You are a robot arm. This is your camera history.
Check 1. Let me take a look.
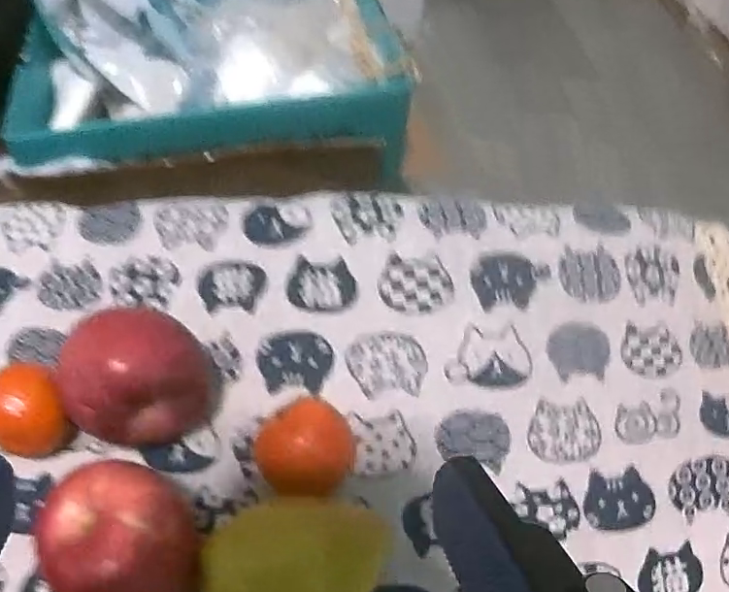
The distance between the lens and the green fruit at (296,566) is 21.3 cm.
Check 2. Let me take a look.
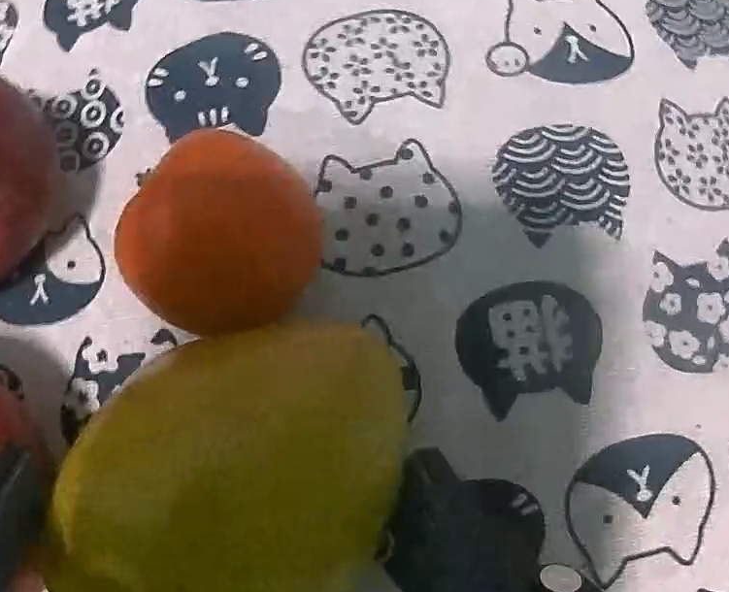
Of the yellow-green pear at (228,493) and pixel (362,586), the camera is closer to the yellow-green pear at (228,493).
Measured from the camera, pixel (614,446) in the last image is 13.9 cm away.
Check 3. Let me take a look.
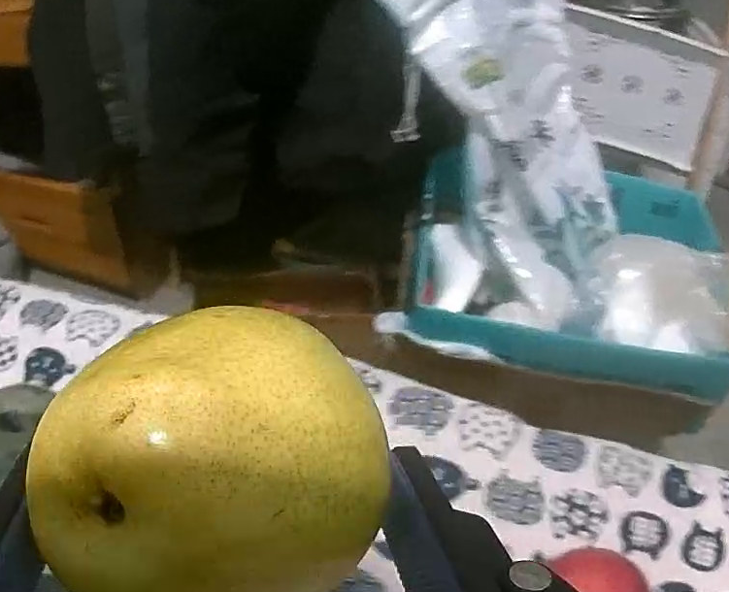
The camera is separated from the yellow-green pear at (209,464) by 7.8 cm.
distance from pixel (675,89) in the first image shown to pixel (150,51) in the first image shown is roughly 118.0 cm
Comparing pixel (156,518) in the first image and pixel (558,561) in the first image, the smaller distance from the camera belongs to pixel (558,561) in the first image.
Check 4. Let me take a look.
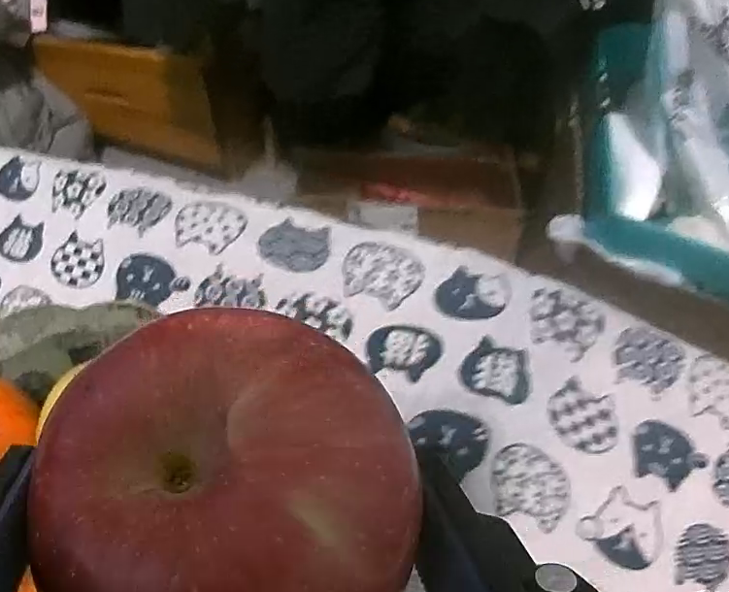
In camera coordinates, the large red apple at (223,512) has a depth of 7.6 cm.
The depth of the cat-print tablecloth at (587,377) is 28.8 cm.
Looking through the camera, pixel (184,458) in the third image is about 7.8 cm away.
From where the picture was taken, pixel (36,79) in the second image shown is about 16.7 cm away.
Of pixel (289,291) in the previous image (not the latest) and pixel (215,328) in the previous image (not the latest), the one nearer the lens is pixel (215,328) in the previous image (not the latest).
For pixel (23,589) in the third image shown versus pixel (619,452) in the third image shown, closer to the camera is pixel (23,589) in the third image shown.
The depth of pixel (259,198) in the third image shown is 68.3 cm.
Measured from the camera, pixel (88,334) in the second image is 15.2 cm away.
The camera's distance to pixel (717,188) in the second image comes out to 15.3 cm.
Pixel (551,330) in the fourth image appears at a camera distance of 29.5 cm.
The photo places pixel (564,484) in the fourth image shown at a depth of 25.8 cm.
